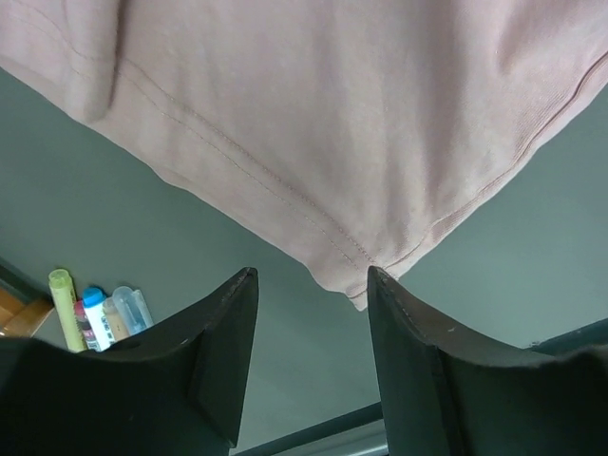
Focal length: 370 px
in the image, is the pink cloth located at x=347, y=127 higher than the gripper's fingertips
Yes.

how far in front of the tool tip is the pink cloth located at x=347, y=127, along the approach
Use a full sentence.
Only counting the approach direction, the pink cloth is forward of the fingertip plane by 0.038 m.

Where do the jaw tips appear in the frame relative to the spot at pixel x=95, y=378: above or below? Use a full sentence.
The jaw tips appear above the spot at pixel x=95, y=378 in the frame.

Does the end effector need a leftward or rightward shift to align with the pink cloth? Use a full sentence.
Compared with the jaws, the pink cloth is off to the right.

